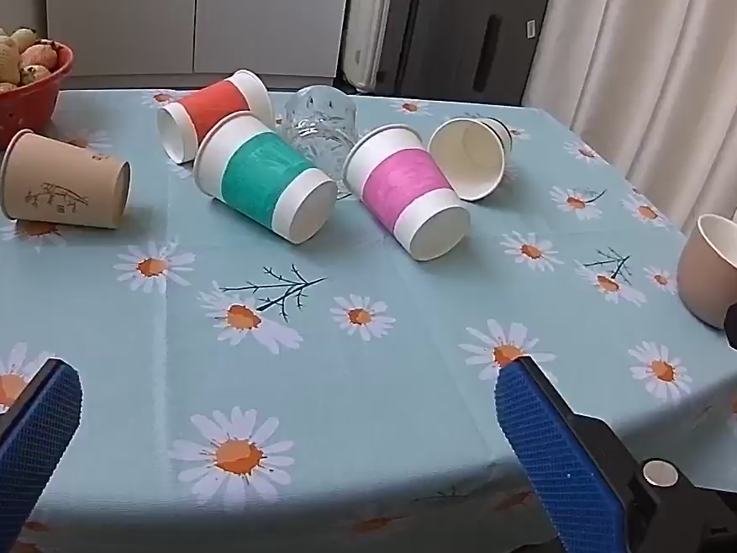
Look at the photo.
At what distance from the camera does the beige cup near (x=48, y=179) appear? [cm] approx. 33.6 centimeters
Give me a length estimate for the pink-sleeved cup near (x=394, y=176). [cm] approx. 11.0 centimeters
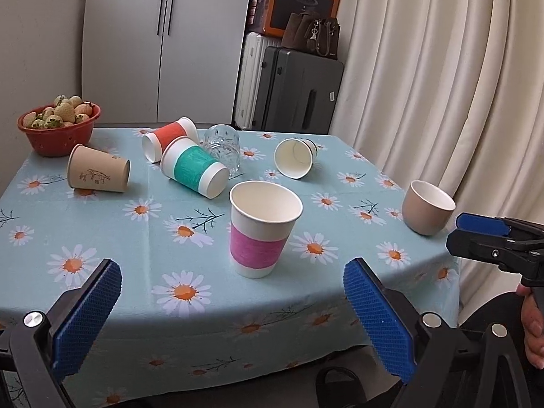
At what distance from the camera does the beige ceramic cup near (x=429, y=207) appear? [cm] approx. 37.4 centimeters
Give me a length estimate for the pink-banded paper cup near (x=266, y=211). [cm] approx. 10.3 centimeters
